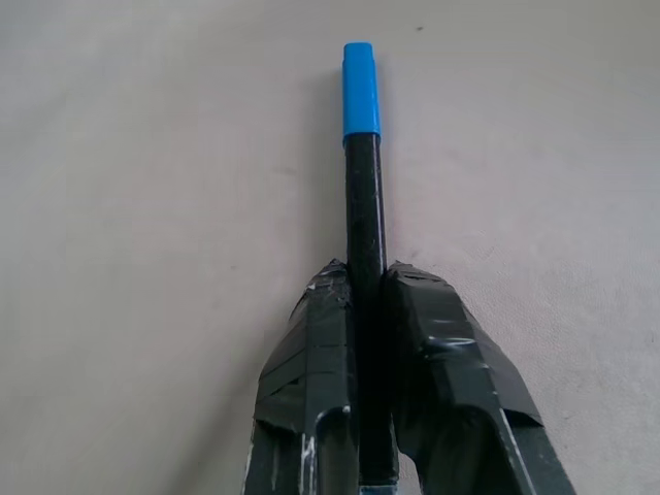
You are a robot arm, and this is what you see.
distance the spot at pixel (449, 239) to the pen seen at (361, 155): 1.2 in.
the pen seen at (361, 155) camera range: 4.2 in.
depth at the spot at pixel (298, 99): 4.9 in.
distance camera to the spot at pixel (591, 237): 4.1 in.
